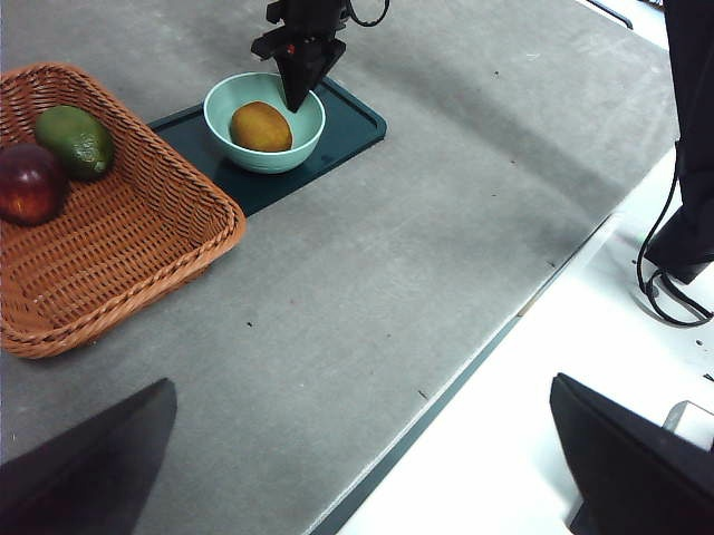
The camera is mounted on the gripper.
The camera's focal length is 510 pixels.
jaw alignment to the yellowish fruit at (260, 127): 108 millimeters to the left; 24 millimeters up
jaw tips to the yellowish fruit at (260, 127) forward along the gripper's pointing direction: 426 millimeters
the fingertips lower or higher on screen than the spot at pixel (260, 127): lower
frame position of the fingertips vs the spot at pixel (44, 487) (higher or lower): higher
